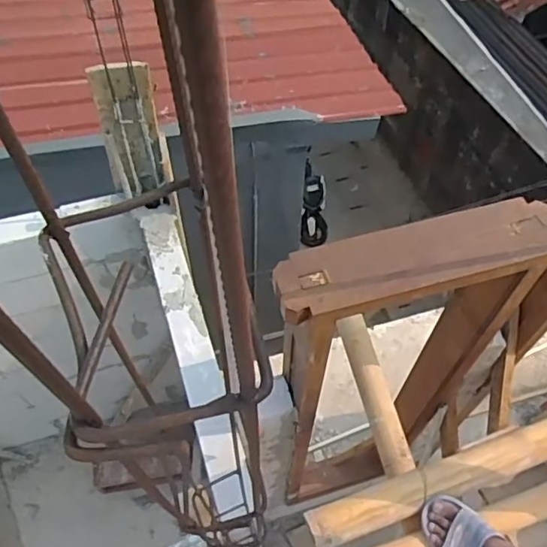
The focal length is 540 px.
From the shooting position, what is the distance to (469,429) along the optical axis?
263.0cm

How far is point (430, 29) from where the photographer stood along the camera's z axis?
0.51m

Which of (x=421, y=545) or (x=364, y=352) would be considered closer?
(x=421, y=545)

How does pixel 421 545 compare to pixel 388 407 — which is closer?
pixel 421 545

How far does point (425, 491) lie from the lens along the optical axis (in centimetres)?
108.1

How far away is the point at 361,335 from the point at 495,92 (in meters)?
0.81

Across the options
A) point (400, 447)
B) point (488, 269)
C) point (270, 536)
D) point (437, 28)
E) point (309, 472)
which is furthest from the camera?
point (270, 536)

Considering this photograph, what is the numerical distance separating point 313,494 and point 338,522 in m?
1.23

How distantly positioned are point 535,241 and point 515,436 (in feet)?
1.42

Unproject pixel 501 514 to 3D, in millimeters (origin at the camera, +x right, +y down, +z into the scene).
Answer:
(455, 481, 1082)

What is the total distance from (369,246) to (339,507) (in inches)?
20.47

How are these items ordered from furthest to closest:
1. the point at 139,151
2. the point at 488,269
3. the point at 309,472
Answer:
the point at 309,472 → the point at 139,151 → the point at 488,269

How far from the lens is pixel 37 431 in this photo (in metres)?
2.53

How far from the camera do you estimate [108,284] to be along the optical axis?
1.88 m

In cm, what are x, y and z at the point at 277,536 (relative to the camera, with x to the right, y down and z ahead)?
(1.9, 121.8, 251.4)

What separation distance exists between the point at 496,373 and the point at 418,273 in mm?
733

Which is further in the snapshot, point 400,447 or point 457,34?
point 400,447

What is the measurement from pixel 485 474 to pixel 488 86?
0.81 m

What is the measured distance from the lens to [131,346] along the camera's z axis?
223.4 centimetres

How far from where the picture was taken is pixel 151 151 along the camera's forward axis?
1577 mm

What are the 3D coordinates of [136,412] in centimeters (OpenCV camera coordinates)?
(-65.3, 66.0, 258.1)

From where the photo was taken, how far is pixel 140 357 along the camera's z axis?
2314 mm

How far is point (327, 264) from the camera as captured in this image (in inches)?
38.54
